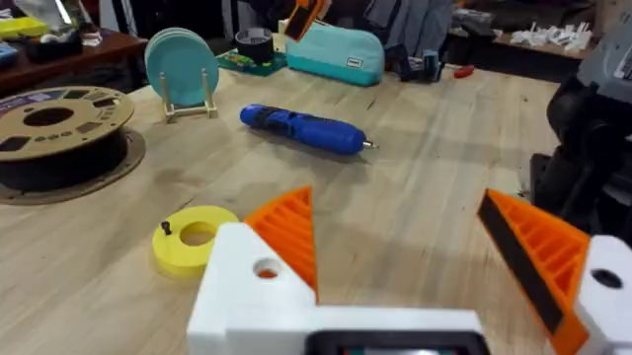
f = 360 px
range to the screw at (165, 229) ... 36.4 cm
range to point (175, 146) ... 53.8 cm
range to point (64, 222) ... 40.0 cm
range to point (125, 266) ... 35.4 cm
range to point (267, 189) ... 46.1 cm
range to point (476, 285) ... 35.2 cm
